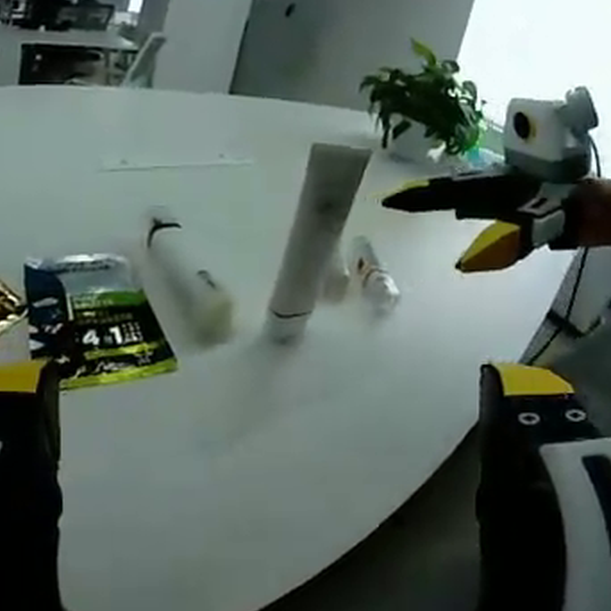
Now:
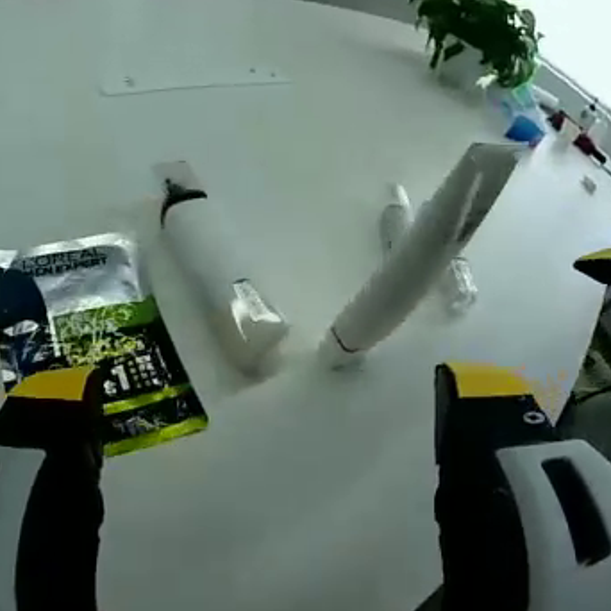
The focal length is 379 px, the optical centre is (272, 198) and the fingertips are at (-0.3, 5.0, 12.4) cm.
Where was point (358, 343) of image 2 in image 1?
[288, 306]
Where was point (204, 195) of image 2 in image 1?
[179, 226]
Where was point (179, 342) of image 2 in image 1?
[160, 316]
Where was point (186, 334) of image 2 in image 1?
[165, 312]
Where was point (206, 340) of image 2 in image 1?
[179, 316]
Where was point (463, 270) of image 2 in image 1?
[385, 279]
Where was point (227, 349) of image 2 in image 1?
[194, 319]
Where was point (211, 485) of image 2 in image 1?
[177, 408]
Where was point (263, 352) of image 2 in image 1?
[220, 318]
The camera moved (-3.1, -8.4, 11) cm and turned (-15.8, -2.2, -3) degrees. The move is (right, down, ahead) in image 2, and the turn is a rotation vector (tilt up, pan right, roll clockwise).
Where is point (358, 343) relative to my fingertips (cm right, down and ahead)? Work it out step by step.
In image 1: (288, 306)
Lens distortion: small
Without the rotation = (288, 306) rotated by (15.8, 2.2, 3) degrees = (299, 200)
Parallax in y = 200 − 343 = -143 px
Pixels from centre = 200 − 198 = 2 px
Depth = (focal length × move down − pixels from centre × move ahead) / parallax = (379 × (-8.4) − 2 × 11) / (-143) = (-3183.6 − 22) / (-143) = -3205.6 / (-143) = 22.4 cm
Right of the camera ≈ 5.5 cm
Down from the camera ≈ 9.2 cm
Offset = (right, down, depth) − fingertips = (5.5, 9.2, 22.4) − (-0.3, 5.0, 12.4) = (5.8, 4.2, 10.0) cm
Between the fingers? no
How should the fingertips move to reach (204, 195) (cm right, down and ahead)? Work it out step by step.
In image 1: (179, 226)
Lens distortion: small
Without the rotation = (179, 226) rotated by (15.8, 2.2, 3) degrees = (194, 116)
Parallax in y = 116 − 195 = -79 px
Pixels from centre = 116 − 198 = -82 px
Depth = (focal length × move down − pixels from centre × move ahead) / parallax = (379 × (-8.4) − (-82) × 11) / (-79) = (-3183.6 − (-902)) / (-79) = -2281.6 / (-79) = 28.9 cm
Right of the camera = (x − centre x) × depth / focal length = (204 − 272) × 28.9 / 379 = -5.2 cm
Down from the camera = (y − centre y) × depth / focal length = (195 − 198) × 28.9 / 379 = -0.2 cm
Offset = (right, down, depth) − fingertips = (-5.2, -0.2, 28.9) − (-0.3, 5.0, 12.4) = (-4.9, -5.2, 16.5) cm
Between the fingers? no
